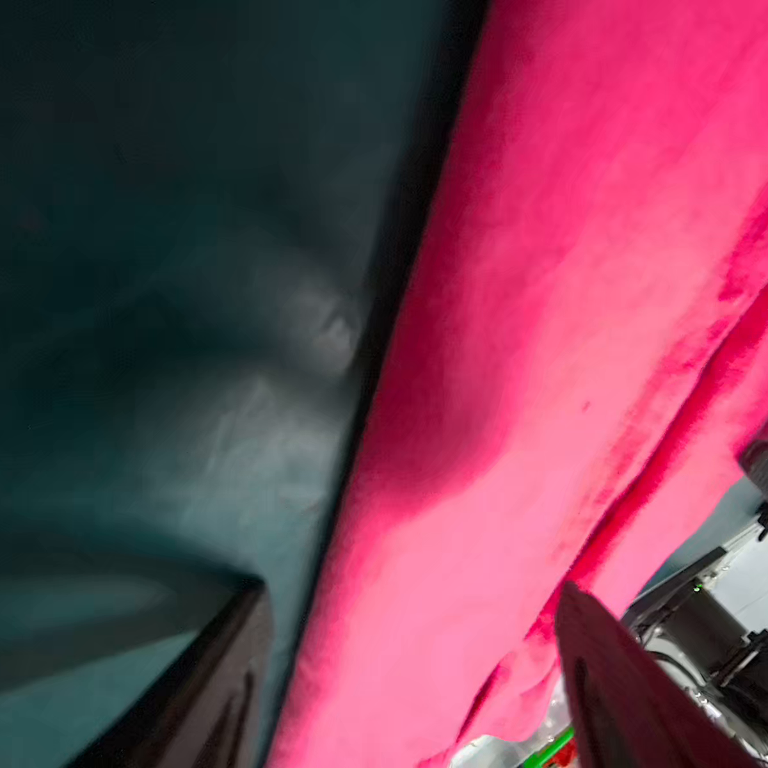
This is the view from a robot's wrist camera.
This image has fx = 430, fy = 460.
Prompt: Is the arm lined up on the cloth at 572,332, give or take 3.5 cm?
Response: Nope.

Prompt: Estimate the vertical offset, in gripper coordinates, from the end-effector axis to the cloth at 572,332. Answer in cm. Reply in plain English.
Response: The gripper's vertical error to the cloth at 572,332, expressed in its own frame, is 5.3 cm up.

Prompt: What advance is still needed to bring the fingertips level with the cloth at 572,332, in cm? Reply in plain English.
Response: Projected onto the approach axis, the distance from the fingertips to the cloth at 572,332 comes to 2.6 cm.

